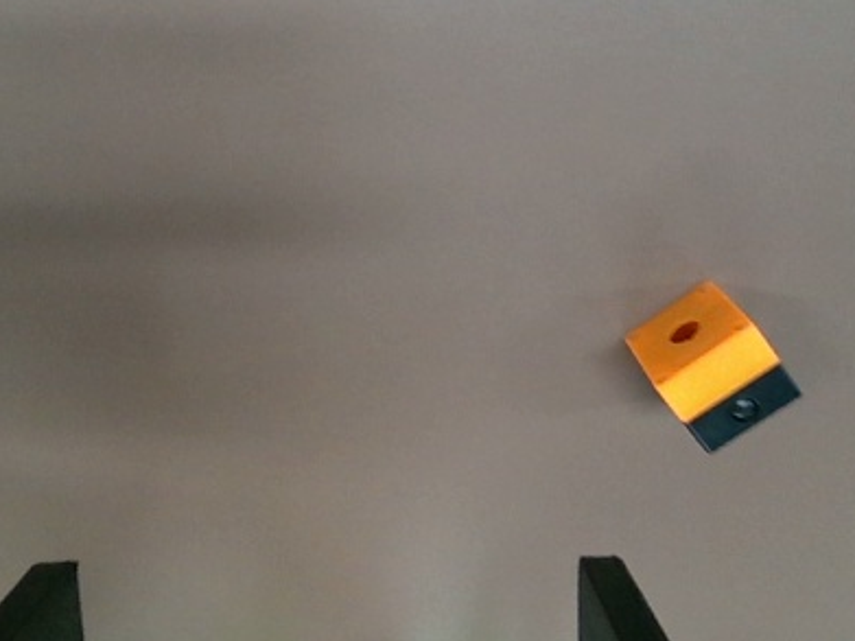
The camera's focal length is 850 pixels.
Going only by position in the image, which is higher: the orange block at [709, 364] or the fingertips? In the image, the orange block at [709, 364] appears higher than the fingertips.
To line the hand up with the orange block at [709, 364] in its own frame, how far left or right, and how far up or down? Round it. You'd move 22 centimeters to the right and 5 centimeters down.
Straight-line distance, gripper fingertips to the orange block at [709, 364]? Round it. The orange block at [709, 364] is 42 centimeters away.
